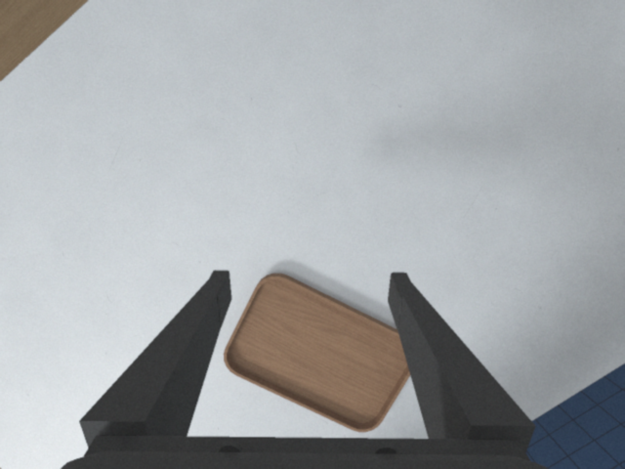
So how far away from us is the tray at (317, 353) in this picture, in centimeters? 42.8cm.
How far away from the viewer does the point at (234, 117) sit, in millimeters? 387mm.
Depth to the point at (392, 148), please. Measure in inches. 15.4in.
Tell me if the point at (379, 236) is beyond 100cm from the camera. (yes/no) No.
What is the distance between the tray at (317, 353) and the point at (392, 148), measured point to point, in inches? 10.0in.
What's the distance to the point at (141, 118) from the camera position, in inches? 15.3in.
